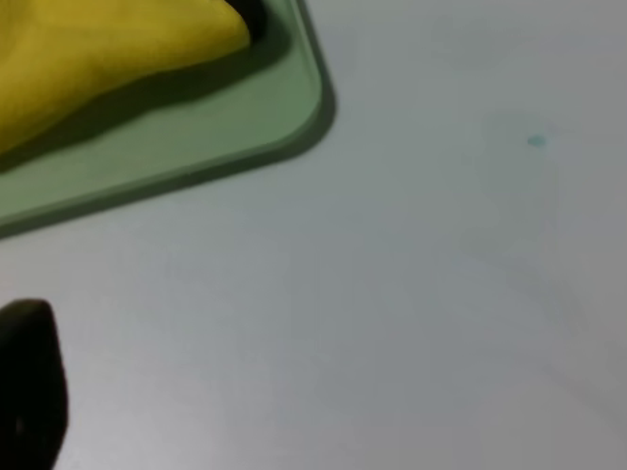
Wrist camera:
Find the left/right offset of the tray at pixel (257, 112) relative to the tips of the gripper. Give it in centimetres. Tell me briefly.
Probably 6.3 cm left.
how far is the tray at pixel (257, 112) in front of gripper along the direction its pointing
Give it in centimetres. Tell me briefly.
31.3 cm along the approach axis.
